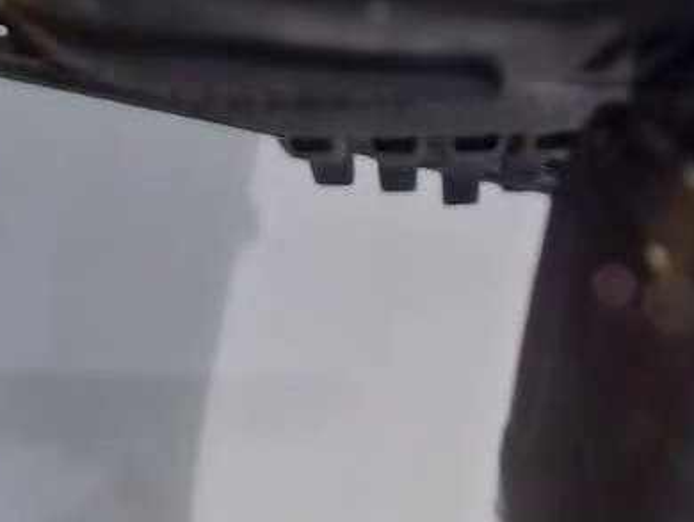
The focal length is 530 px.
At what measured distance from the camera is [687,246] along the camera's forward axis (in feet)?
0.128

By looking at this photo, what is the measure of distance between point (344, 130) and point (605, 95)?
0.032m

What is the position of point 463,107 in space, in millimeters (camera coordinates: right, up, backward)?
(13, 17, -56)

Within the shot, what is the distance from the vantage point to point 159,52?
0.055 m

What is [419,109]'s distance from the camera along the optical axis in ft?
0.190

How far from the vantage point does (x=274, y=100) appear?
6.2cm

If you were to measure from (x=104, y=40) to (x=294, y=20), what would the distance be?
0.064 ft

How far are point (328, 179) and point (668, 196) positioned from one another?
0.065m

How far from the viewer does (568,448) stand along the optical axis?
51 millimetres

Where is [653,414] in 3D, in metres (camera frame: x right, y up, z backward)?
(0.027, -0.013, -0.044)

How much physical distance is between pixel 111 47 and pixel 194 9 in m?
0.011

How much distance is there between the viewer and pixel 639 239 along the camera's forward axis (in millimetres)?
42

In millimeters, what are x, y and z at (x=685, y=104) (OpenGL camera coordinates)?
(29, 13, -42)

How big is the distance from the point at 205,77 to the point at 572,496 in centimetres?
5.7

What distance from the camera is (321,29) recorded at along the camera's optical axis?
0.161 ft

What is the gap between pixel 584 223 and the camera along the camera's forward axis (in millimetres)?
48

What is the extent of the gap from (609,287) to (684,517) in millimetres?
22

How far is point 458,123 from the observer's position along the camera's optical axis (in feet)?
0.195
